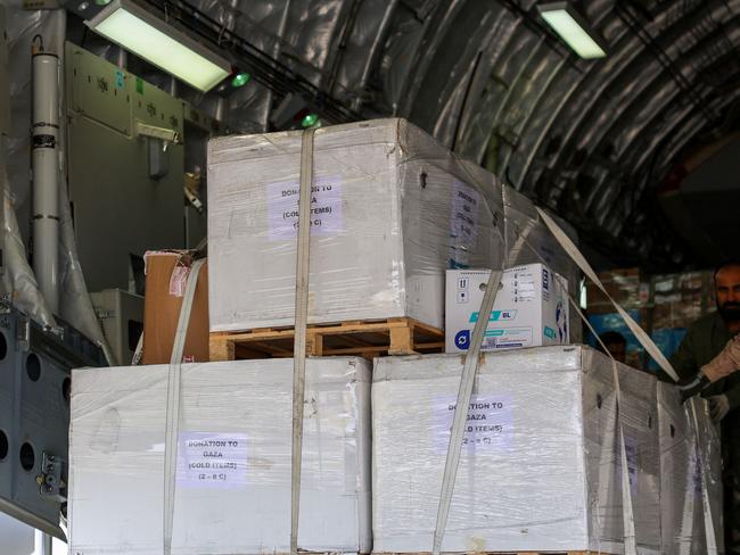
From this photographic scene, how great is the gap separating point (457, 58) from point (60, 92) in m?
4.20

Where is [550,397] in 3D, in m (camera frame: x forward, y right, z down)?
(4.82, 0.65, 0.43)

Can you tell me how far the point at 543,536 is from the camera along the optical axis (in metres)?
4.75

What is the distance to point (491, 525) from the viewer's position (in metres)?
4.83

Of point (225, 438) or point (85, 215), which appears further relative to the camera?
point (85, 215)

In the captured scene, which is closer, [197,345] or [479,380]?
[479,380]

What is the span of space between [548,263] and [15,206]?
2.87 metres

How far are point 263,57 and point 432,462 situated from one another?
16.9 feet

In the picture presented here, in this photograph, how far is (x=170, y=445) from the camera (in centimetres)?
524

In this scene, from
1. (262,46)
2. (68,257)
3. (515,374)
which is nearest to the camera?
(515,374)

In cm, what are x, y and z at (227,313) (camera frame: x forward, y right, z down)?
(546, -58, 15)

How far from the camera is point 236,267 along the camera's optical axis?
17.9ft

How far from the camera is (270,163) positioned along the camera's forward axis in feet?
17.9

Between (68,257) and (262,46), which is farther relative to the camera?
(262,46)

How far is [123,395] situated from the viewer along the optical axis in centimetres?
536

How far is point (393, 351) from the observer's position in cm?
512

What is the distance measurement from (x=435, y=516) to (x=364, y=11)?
5757 millimetres

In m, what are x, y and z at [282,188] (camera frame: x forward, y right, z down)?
(5.43, -0.35, -0.36)

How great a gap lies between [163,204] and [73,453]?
3455mm

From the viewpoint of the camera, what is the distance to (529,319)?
5316 millimetres

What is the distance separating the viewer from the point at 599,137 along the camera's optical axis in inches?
530

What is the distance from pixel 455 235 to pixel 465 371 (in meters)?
0.92

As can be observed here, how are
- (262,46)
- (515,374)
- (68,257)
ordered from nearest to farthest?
1. (515,374)
2. (68,257)
3. (262,46)
